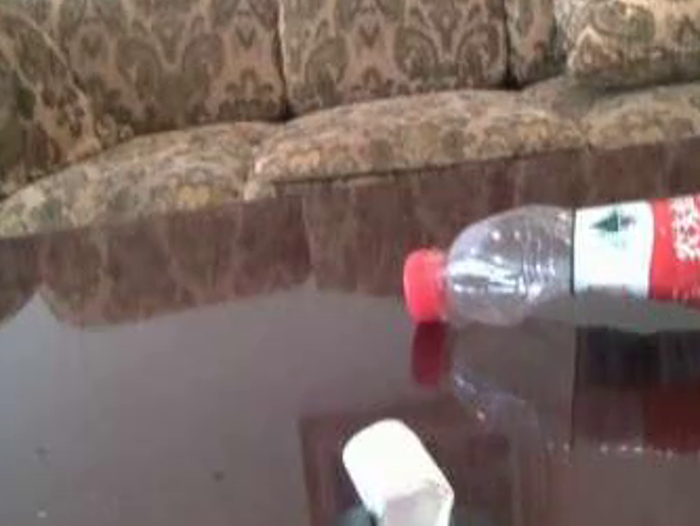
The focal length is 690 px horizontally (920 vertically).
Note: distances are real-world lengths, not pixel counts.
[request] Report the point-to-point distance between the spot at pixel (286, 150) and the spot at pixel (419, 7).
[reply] 0.61 meters.
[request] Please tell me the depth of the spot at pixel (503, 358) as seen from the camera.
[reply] 0.39 meters.
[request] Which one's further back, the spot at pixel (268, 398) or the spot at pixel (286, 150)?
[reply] The spot at pixel (286, 150).
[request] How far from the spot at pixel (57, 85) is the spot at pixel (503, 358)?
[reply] 1.28 meters.
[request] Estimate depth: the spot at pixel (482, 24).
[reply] 1.60 meters.
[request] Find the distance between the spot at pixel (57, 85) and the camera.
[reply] 1.42 meters.
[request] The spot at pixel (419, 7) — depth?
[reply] 1.61 meters.
